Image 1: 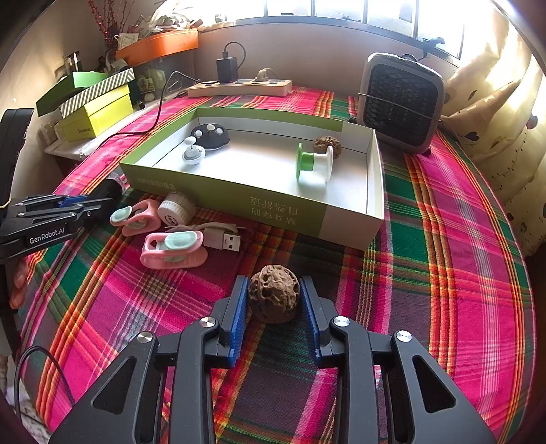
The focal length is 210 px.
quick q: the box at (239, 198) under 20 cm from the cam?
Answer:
yep
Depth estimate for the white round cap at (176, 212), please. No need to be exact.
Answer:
14 cm
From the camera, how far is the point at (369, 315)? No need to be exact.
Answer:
11 cm
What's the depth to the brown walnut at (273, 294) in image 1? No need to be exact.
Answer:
10 cm
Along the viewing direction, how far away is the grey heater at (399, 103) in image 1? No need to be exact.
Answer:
19 cm
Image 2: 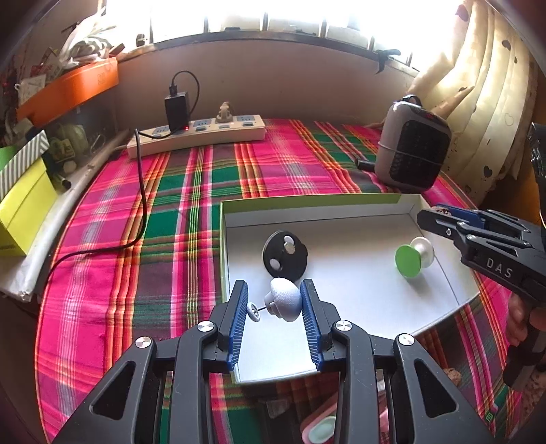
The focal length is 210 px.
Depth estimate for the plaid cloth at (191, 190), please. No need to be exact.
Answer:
24 cm
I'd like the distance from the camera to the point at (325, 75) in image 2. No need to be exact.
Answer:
40 cm
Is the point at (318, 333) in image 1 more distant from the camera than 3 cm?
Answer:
yep
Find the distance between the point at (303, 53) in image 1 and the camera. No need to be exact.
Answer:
42 cm
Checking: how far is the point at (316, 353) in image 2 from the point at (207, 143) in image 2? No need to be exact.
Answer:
35 cm
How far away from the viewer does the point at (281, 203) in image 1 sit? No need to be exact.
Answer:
13 cm
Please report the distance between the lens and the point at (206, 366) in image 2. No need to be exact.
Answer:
6 cm
